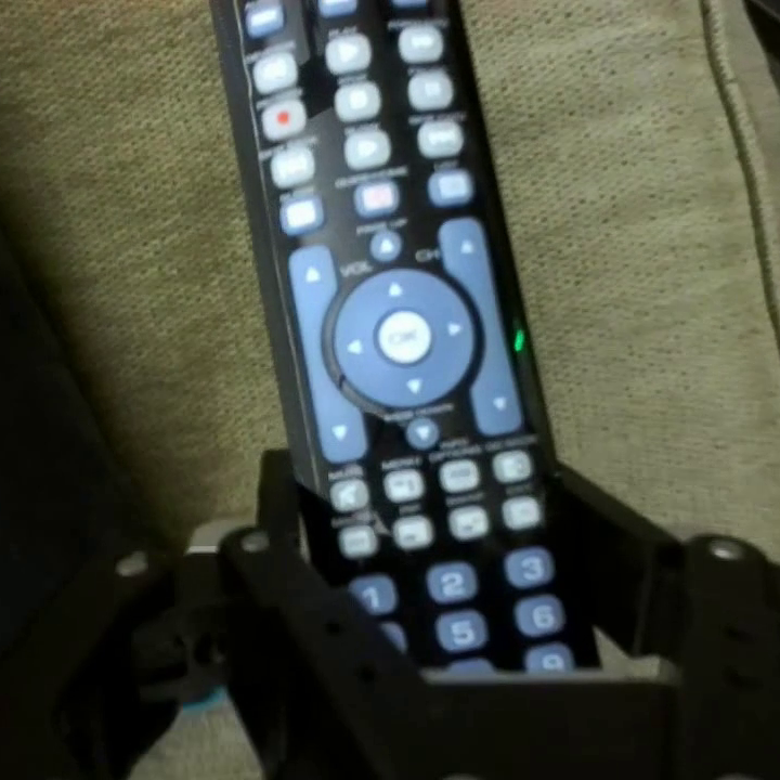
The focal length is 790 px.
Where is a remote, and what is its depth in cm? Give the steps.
Location: (405, 335)
Opposite edges: (274, 359), (521, 307)
Apparent span = sqrt((521 - 274)**2 + (359 - 307)**2) = 252 px
Physical span ~ 5.0 cm
Distance from the camera = focal length * physical span / apparent span = 790 * 5.0 / 252 = 15.7 cm
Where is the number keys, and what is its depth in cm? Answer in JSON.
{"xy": [459, 628], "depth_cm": 15.0}
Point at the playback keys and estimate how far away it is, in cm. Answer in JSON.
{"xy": [359, 102], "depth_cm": 15.7}
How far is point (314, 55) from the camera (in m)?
0.157
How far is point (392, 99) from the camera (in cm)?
15.7
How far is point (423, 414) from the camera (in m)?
0.154
